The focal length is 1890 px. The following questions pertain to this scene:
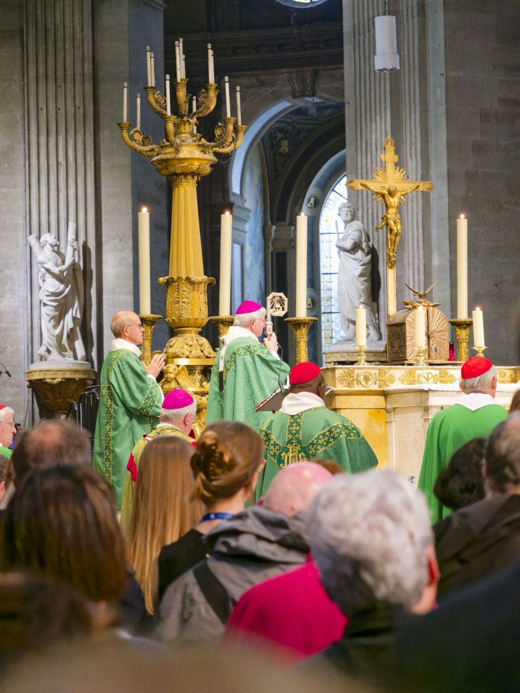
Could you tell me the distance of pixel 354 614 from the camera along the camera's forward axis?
2.97m

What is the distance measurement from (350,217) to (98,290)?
467 centimetres

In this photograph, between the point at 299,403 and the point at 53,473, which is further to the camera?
the point at 299,403

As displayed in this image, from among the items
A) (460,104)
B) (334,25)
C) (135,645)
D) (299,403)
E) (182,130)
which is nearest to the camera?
(135,645)

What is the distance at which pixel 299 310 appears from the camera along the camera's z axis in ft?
35.5

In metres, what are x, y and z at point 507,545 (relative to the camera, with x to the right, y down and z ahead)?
(0.62, 0.50, 4.76)

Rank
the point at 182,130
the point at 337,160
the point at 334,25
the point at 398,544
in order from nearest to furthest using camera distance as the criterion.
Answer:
the point at 398,544 → the point at 182,130 → the point at 334,25 → the point at 337,160

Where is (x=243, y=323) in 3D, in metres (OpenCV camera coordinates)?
(-0.10, -0.14, 11.38)

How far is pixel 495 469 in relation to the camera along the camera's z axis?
5.10 m

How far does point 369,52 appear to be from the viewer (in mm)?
25015

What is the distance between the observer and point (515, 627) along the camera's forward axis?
1825 mm

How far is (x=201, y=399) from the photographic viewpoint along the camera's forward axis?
1188 centimetres

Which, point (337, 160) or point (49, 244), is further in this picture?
point (337, 160)

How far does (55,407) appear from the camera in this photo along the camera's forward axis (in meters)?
25.6

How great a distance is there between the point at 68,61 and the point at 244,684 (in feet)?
82.8

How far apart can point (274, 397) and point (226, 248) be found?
165 centimetres

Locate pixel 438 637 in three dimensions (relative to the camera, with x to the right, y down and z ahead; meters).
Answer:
(0.17, 0.28, 1.83)

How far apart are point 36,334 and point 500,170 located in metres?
6.73

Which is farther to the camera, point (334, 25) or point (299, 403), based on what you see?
point (334, 25)

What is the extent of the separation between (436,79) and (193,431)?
13264 millimetres

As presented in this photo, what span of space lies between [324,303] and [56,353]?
21440 millimetres

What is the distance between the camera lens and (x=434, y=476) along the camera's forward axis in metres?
9.67

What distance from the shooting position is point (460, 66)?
24094mm
